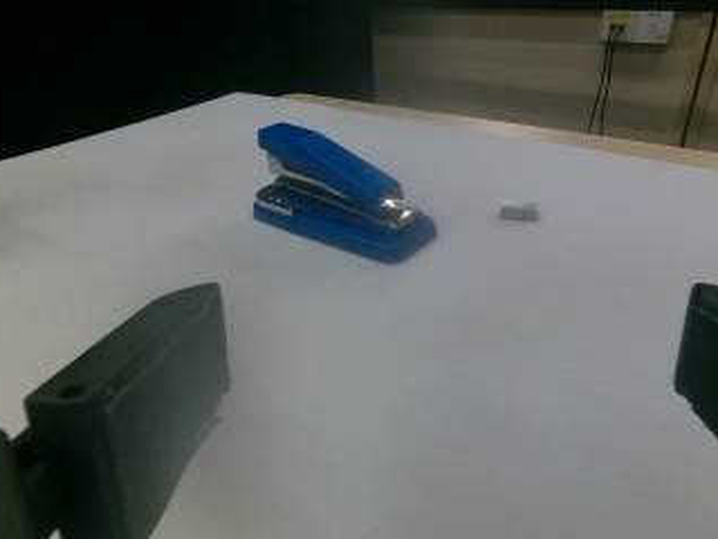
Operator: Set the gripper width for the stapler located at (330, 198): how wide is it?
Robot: 0.058 m
